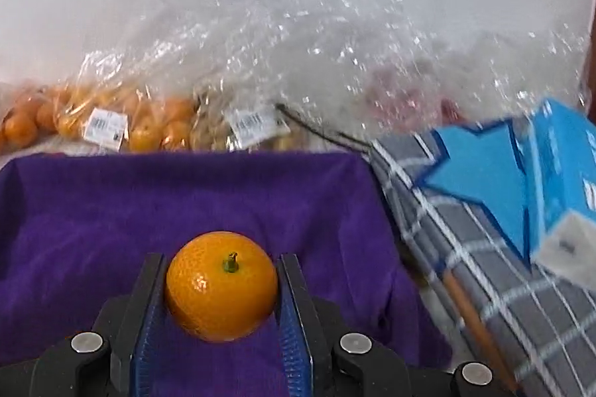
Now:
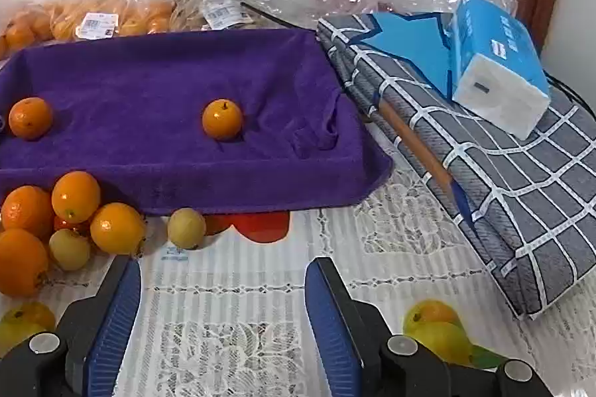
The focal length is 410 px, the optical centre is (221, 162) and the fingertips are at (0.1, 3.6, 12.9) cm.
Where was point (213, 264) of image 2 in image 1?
out of view
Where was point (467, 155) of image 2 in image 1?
[545, 368]
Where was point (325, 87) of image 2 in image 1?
[377, 257]
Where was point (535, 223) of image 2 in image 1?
out of view
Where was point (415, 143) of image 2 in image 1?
[483, 338]
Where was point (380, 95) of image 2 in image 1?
[446, 266]
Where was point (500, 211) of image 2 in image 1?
out of view
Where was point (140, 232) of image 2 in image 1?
out of view
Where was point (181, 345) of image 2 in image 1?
out of view
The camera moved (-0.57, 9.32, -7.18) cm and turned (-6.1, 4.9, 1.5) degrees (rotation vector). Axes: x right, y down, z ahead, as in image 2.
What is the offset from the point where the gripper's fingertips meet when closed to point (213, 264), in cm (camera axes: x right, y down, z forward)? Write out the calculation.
Same point in image 1: out of view, so can't triangulate
Estimated depth ≈ 25.2 cm
Right of the camera = (x - centre x) · depth / focal length = (213 - 221) · 25.2 / 410 = -0.5 cm
Down from the camera = (y - centre y) · depth / focal length = (264 - 162) · 25.2 / 410 = 6.3 cm
Offset = (right, down, depth) - fingertips = (-0.5, 6.3, 25.2) - (0.1, 3.6, 12.9) = (-0.6, 2.7, 12.3) cm
Would the fingertips close on that exact spot? no
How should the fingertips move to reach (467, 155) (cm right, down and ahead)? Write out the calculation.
Same point in image 1: (545, 368)
Lens distortion: too large to triangulate
Estimated depth ≈ 24.3 cm
Right of the camera ≈ 16.7 cm
Down from the camera ≈ -0.5 cm
Offset = (right, down, depth) - fingertips = (16.7, -0.5, 24.3) - (0.1, 3.6, 12.9) = (16.6, -4.1, 11.4) cm
Would the fingertips close on that exact spot? no
